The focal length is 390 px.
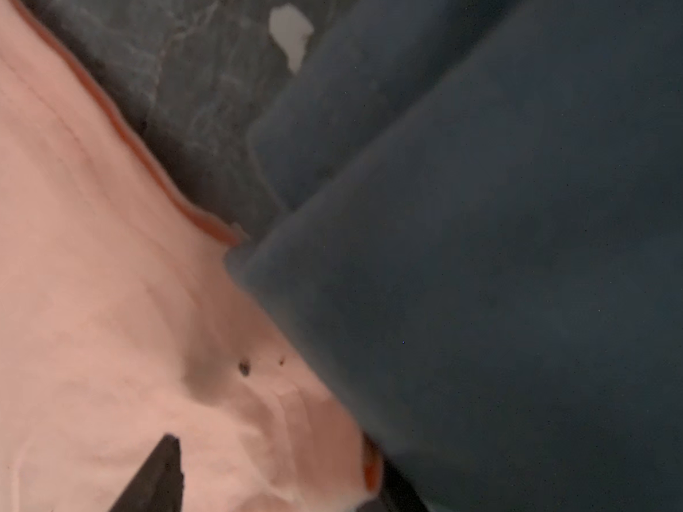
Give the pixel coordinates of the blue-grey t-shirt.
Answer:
(580, 246)

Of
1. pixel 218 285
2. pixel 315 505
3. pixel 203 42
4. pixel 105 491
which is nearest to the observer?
pixel 203 42

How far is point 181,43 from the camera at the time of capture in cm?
6.8

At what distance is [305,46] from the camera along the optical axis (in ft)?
0.211

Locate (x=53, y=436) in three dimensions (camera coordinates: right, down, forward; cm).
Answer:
(-10.7, 6.3, 13.0)

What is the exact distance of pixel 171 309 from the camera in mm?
94

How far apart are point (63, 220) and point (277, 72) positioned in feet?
0.227

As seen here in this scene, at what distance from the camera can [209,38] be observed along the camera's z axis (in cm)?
6.7

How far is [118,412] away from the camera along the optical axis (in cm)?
11.6

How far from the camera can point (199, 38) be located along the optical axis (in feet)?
0.219

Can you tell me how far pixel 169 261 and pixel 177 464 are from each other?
0.140ft

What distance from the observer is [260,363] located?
0.307 ft

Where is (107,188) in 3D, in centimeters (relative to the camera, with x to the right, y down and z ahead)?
(-5.6, -1.5, 8.4)

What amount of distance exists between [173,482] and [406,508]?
0.047 metres

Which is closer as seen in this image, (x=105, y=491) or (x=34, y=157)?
(x=34, y=157)

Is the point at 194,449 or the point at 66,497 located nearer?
the point at 194,449

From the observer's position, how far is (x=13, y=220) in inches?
3.67

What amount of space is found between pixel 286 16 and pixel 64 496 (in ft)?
0.610
